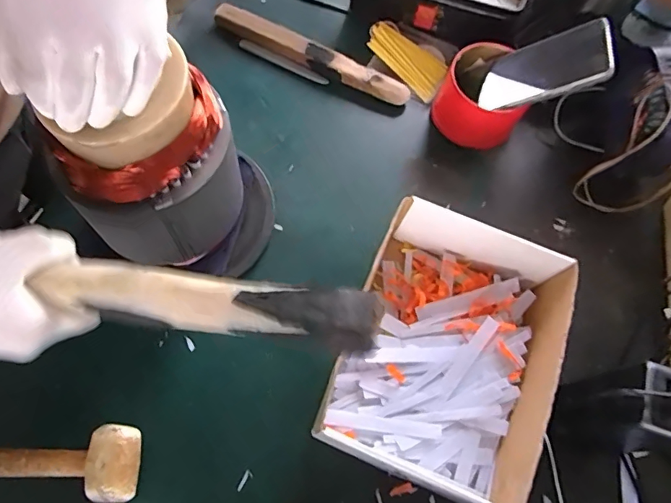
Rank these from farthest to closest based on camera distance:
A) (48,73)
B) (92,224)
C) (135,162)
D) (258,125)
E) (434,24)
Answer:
(434,24), (258,125), (92,224), (135,162), (48,73)

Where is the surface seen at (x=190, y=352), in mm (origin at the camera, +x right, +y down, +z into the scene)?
(-151, 105, 453)

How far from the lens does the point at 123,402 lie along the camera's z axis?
1.399ft

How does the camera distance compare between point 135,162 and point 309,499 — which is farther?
point 309,499

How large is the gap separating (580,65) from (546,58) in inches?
1.64

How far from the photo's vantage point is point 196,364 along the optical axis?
1.476ft

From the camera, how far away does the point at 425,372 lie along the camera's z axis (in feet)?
1.48

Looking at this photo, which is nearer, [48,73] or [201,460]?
[48,73]

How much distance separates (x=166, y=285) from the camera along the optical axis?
10.75 inches

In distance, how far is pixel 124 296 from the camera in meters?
0.27

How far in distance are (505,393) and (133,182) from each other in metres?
0.38

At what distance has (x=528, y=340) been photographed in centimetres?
46.2

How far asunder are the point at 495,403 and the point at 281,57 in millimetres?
497

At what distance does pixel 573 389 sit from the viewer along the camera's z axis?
0.43m

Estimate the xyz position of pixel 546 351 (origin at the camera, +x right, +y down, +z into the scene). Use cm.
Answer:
(19.0, 9.3, 43.8)

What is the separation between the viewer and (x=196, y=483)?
40.4 centimetres

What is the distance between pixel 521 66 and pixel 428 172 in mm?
154

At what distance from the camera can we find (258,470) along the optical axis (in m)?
0.42

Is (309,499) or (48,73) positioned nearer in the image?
(48,73)

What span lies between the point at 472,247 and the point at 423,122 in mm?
206

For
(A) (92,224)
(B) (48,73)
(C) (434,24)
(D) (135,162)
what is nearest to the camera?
(B) (48,73)

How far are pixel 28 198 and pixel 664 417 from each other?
0.66m

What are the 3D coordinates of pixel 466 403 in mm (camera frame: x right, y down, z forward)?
(121, 143, 438)
